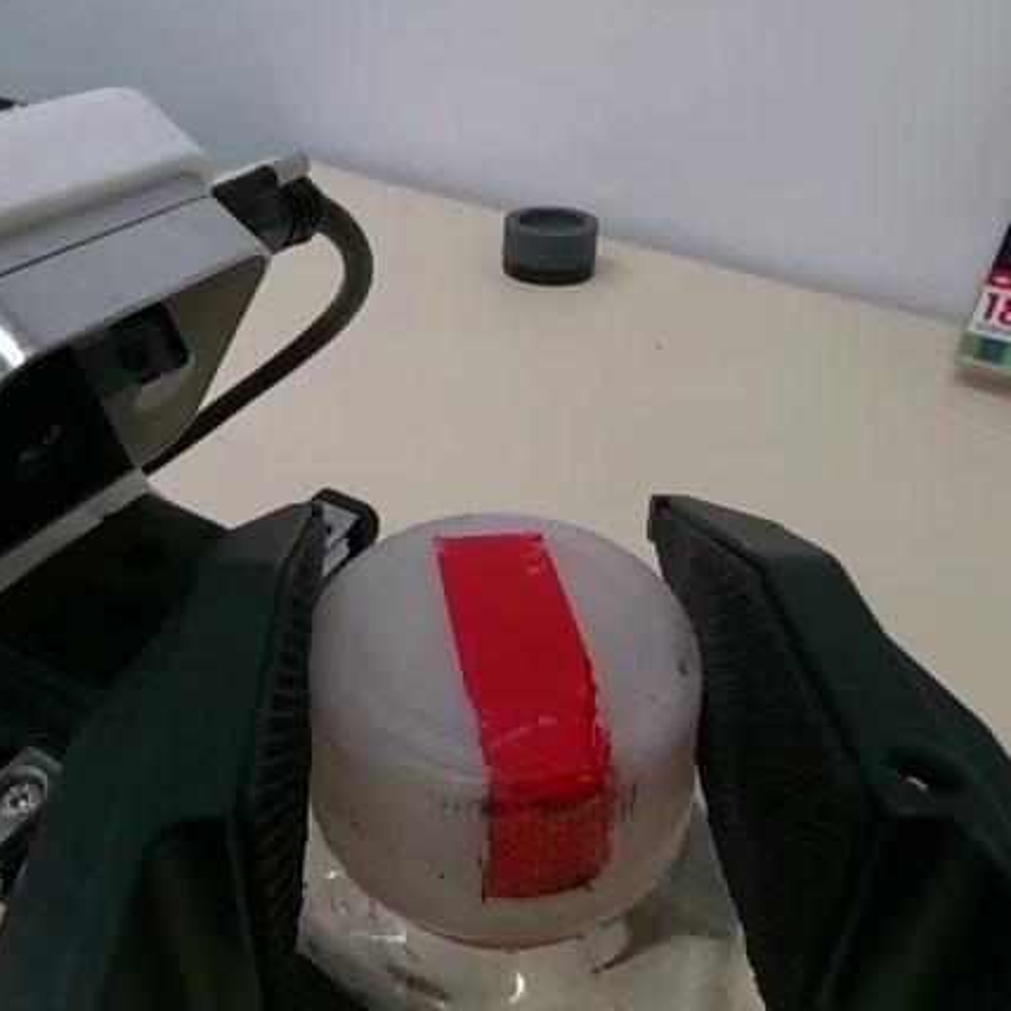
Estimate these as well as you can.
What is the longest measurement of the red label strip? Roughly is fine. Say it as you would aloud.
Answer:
three centimetres
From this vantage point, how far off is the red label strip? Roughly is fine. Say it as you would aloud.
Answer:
eight centimetres
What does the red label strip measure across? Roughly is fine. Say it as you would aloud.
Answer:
one centimetre
